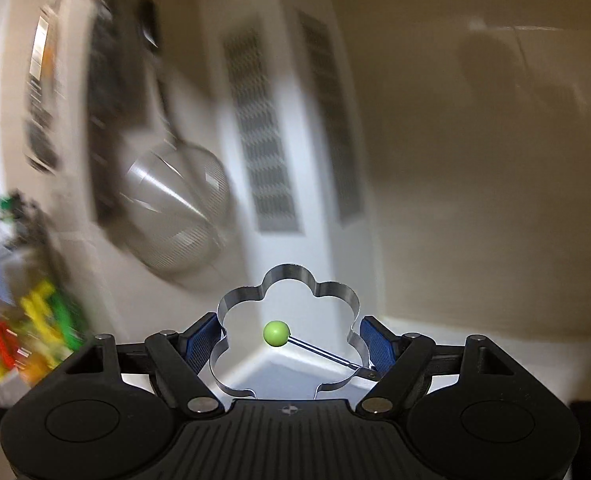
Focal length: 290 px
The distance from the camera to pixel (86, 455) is 3.2 cm.
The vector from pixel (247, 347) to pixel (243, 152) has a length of 30.8 cm.
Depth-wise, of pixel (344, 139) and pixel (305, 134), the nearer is pixel (305, 134).
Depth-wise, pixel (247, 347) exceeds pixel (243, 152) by 6.7 cm.
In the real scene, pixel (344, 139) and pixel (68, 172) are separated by 37.3 cm, point to point.
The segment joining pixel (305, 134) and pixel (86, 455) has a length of 35.6 cm.
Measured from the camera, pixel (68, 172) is 26.6 cm away.
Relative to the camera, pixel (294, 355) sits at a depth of 46.3 cm.
